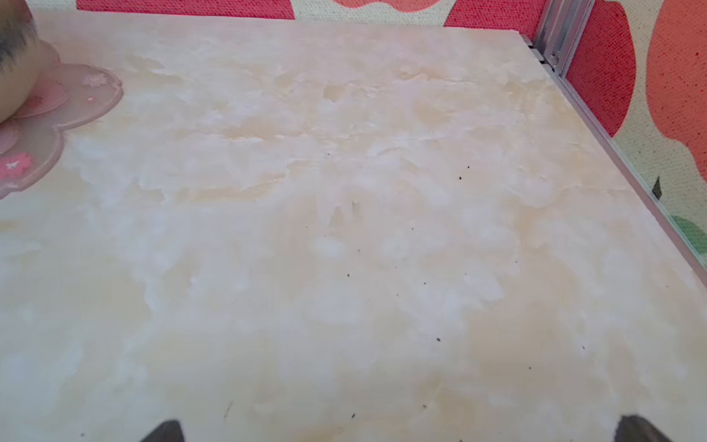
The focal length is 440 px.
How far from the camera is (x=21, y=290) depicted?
8.13 inches

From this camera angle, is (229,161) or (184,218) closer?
(184,218)

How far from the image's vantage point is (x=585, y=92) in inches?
16.65

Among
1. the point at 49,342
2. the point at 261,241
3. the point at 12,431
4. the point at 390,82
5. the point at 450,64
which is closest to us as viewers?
the point at 12,431

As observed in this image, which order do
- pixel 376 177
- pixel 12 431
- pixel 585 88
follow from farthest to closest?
pixel 585 88
pixel 376 177
pixel 12 431

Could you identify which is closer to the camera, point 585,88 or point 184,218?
point 184,218

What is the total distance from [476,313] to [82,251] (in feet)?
0.614

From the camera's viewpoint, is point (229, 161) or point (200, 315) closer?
point (200, 315)

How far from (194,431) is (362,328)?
0.074 meters

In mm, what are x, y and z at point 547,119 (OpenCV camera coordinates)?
(149, -73, 317)

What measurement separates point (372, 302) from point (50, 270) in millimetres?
144

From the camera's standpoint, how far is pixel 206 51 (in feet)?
1.125

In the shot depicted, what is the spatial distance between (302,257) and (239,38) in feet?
0.704

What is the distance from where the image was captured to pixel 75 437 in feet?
0.561

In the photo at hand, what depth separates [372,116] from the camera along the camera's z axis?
0.998ft

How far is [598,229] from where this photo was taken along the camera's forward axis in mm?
248

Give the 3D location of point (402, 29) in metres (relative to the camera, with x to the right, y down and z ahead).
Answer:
(0.047, -0.166, 0.394)

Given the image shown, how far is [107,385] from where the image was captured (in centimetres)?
18.3

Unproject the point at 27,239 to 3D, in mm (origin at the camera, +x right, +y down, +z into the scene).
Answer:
(-150, 7, 224)

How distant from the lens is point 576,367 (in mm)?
193

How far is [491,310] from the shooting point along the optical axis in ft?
0.688

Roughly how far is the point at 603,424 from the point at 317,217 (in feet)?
0.527
